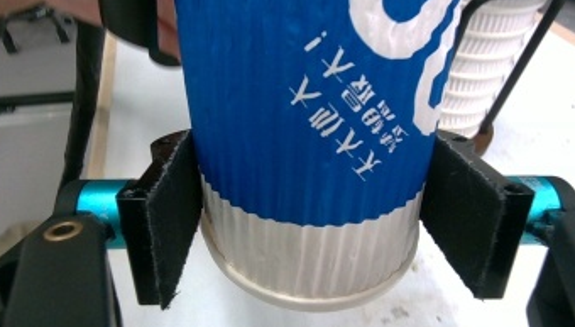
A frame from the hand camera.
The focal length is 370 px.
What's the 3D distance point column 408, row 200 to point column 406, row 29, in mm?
43 mm

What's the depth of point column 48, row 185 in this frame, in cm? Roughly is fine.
About 109 cm from the camera.

